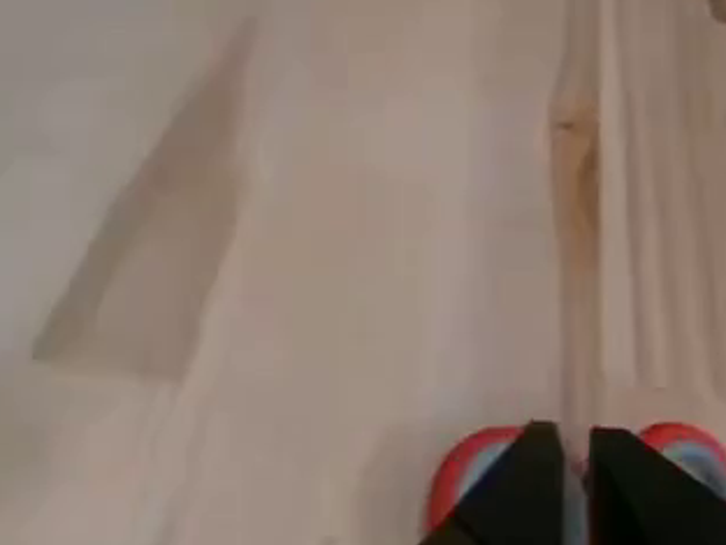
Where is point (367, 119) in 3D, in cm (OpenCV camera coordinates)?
(0.2, -4.2, 21.4)

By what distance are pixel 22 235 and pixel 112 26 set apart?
2.73 inches

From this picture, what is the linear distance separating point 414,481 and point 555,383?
43 mm

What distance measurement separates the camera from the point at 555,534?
0.068 metres

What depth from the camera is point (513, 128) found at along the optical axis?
0.720ft

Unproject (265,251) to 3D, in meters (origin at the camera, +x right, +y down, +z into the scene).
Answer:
(-0.022, -0.005, 0.188)

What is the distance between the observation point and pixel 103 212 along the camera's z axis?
19.0cm

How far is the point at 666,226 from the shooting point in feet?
0.676

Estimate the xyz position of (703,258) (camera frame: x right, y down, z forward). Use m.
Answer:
(0.096, -0.004, 0.201)

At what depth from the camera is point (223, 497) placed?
0.156 metres

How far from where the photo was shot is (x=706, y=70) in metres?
0.244

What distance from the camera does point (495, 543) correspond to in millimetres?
66

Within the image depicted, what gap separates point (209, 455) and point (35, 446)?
0.106ft

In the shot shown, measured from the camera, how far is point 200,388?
16.8 cm

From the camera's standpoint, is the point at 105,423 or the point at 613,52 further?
the point at 613,52

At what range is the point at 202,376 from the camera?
170 millimetres

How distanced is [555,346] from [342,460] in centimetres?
5.9

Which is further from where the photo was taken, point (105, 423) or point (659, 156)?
point (659, 156)

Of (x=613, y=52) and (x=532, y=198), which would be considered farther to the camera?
(x=613, y=52)

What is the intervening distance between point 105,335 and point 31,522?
4.1cm

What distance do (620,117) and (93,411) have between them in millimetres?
166

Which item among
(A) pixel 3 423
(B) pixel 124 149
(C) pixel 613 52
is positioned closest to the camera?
(A) pixel 3 423

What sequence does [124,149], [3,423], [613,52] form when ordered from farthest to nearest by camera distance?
[613,52] → [124,149] → [3,423]
